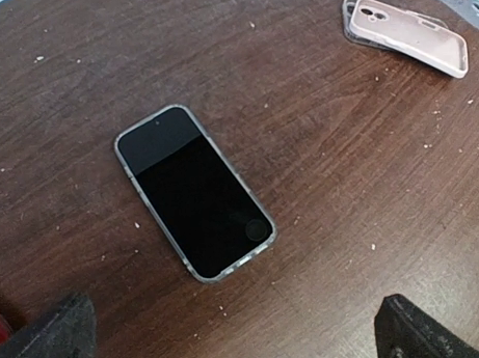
Query: Fingertips to the phone located at column 208, row 213, what's the distance?
[A] 80.0 cm
[B] 37.8 cm
[C] 17.9 cm
Result: C
